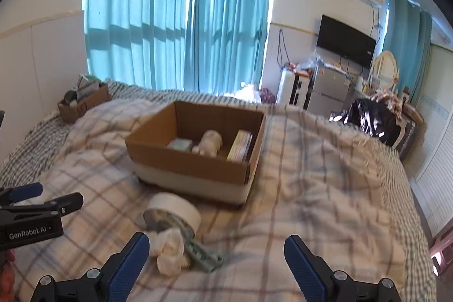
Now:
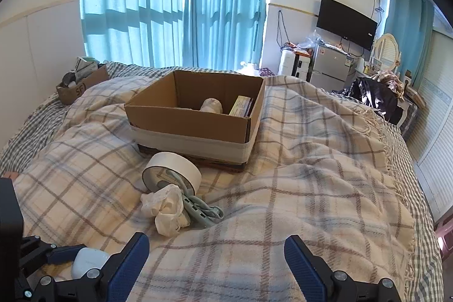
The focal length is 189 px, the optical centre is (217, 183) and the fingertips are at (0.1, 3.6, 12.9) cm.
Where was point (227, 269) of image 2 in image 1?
out of view
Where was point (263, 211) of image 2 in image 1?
[260, 259]
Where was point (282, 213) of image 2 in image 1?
[278, 260]
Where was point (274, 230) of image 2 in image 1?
[270, 278]
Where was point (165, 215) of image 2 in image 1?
[167, 257]
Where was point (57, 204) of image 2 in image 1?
[60, 238]
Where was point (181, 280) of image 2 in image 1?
out of view
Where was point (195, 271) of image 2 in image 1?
out of view
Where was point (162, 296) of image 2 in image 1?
out of view
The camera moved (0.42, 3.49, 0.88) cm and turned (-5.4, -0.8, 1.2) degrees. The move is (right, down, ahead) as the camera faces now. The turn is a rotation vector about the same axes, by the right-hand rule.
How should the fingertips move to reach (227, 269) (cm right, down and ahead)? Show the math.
In image 1: out of view, so can't triangulate
Depth by eye ≈ 14.2 cm
Right of the camera ≈ 0.8 cm
Down from the camera ≈ 7.0 cm
From the fingertips = (right, down, depth) − fingertips = (0.8, 7.0, 14.2) − (0.1, 3.6, 12.9) = (0.7, 3.4, 1.3) cm
Between the fingers? no
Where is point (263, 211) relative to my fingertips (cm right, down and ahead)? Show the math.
In image 1: (260, 259)
Lens distortion: too large to triangulate
Depth by eye ≈ 17.9 cm
Right of the camera ≈ 4.5 cm
Down from the camera ≈ 2.6 cm
From the fingertips = (right, down, depth) − fingertips = (4.5, 2.6, 17.9) − (0.1, 3.6, 12.9) = (4.4, -1.0, 5.0) cm
Between the fingers? no
